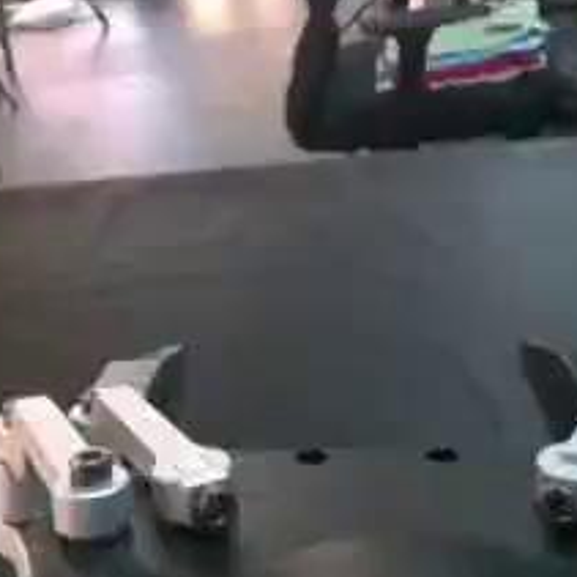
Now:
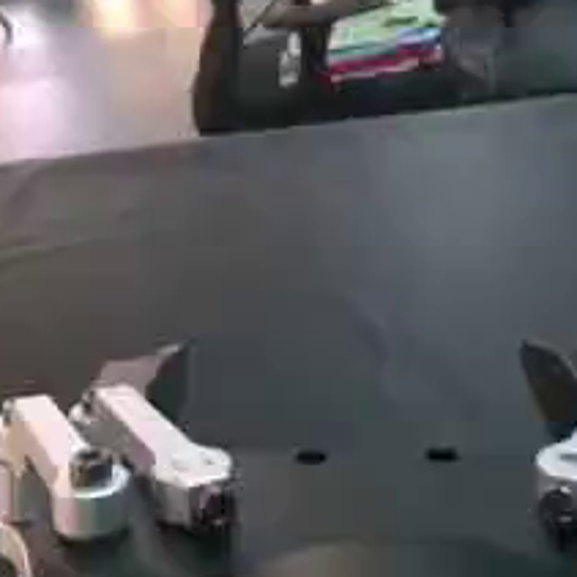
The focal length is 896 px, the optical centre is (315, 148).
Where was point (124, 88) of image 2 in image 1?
[215, 86]
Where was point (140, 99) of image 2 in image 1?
[231, 97]
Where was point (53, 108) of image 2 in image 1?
[145, 104]
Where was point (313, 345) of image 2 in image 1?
[420, 408]
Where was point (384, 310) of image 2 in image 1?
[500, 370]
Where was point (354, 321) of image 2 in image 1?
[466, 382]
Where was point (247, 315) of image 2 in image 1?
[348, 367]
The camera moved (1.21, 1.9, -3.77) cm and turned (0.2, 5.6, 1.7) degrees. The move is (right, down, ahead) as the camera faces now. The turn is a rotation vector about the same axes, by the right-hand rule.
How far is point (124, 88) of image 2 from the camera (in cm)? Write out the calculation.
In image 1: (215, 86)
Lens distortion: small
Corrected for the turn = (215, 86) rotated by (-0.2, -5.6, -1.7) degrees = (123, 93)
Shift in y = 93 - 88 = 5 px, too small to triangulate
Estimated depth ≈ 338.4 cm
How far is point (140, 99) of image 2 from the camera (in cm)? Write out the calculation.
In image 1: (231, 97)
Lens distortion: small
Corrected for the turn = (231, 97) rotated by (-0.2, -5.6, -1.7) degrees = (140, 103)
Shift in y = 103 - 99 = 4 px, too small to triangulate
Estimated depth ≈ 325.9 cm
